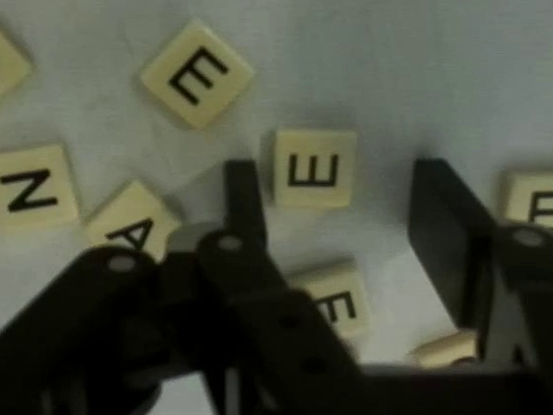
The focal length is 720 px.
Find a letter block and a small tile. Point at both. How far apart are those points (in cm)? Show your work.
Letter block: pixel (27, 176), depth ~ 16.4 cm
Small tile: pixel (197, 75), depth ~ 15.7 cm
Gap across the image ~ 4.5 cm
Depth gap = 16.4 - 15.7 = 0.7 cm
Straight-line distance = sqrt(gap across the image**2 + depth gap**2) = sqrt(4.5**2 + 0.7**2) = 4.6 cm
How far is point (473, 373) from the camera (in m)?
0.096
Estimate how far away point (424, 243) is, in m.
0.161
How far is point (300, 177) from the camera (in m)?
0.166
